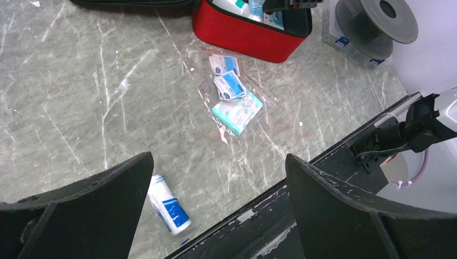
**How far does the arm still need to advance before the fingertips are even with the white-and-blue tube @ (168,204) in mm? Leave out the unit.**
39

**Quick one: lateral offset from the jaws to the white-and-blue tube @ (168,204) in mm? Leave out the unit. Positive means right.**
-74

